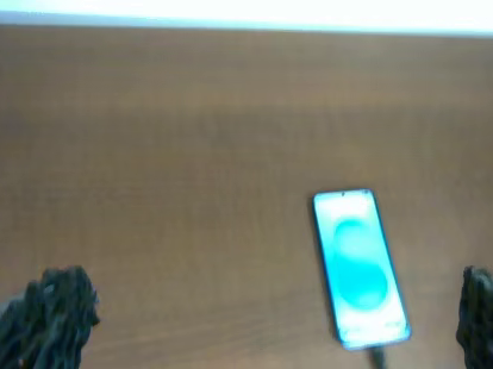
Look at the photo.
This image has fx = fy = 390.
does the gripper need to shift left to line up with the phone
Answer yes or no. no
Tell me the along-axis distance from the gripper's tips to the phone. Around 9.0 inches forward.
